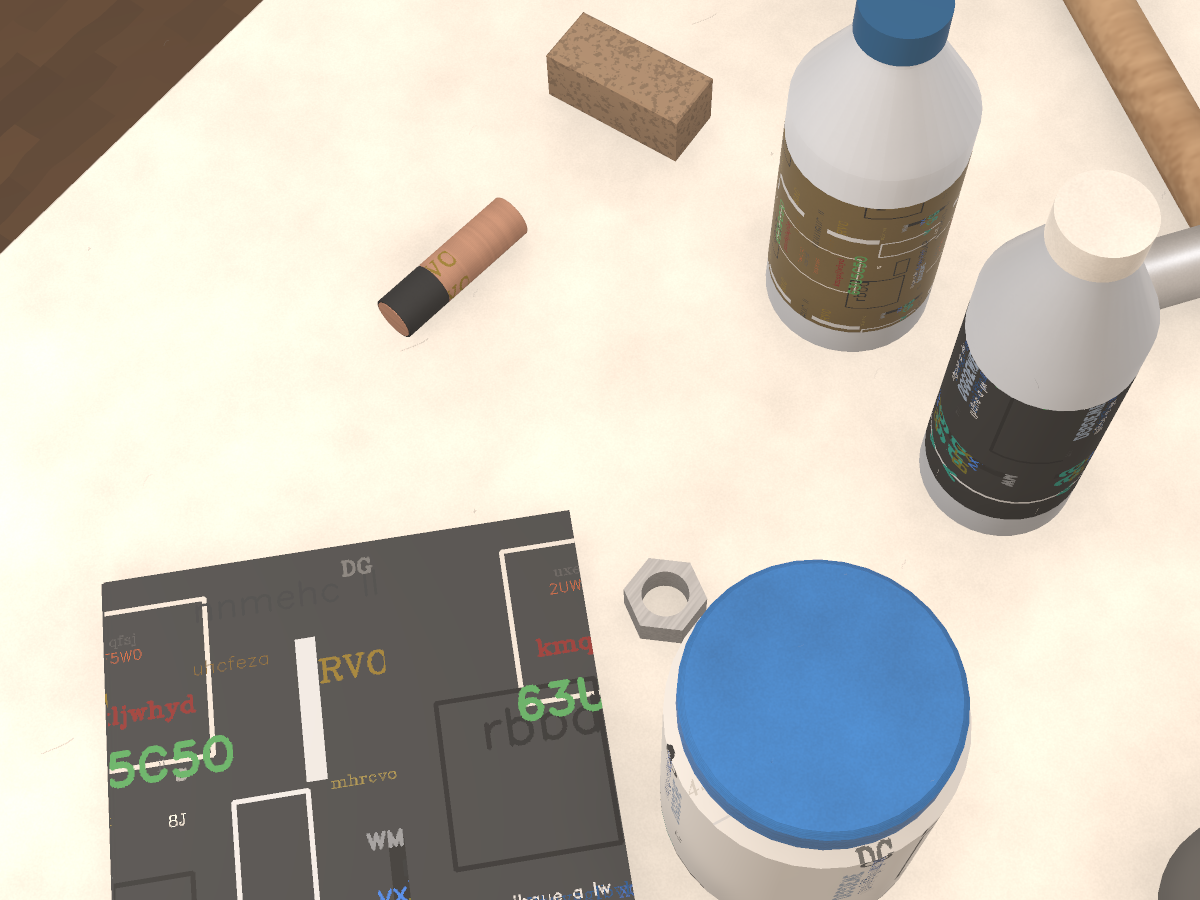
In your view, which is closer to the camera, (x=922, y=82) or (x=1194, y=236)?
(x=922, y=82)

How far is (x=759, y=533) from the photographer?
61.6 cm

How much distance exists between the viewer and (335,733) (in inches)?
22.52

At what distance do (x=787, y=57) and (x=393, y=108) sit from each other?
0.549ft

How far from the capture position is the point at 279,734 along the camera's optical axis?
572mm

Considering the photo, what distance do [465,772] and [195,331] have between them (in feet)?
0.70

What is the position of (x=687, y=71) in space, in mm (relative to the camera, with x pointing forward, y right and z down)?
(677, 35, -152)

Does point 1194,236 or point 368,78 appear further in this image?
point 368,78

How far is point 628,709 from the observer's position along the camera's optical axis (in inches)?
23.14

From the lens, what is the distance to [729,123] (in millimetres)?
698

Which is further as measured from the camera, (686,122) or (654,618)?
(686,122)

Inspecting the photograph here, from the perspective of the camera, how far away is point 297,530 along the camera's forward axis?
0.62 m

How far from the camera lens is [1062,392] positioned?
514mm

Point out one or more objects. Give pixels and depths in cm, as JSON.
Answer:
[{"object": "jar", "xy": [811, 734], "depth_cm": 46.8}, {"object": "bottle", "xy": [870, 175], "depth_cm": 54.7}]

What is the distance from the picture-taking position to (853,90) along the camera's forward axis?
0.54 m

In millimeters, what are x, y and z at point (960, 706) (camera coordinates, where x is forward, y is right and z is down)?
(470, 101, 72)

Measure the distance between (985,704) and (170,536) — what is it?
30.0 cm

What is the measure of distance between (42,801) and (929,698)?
30.7 cm
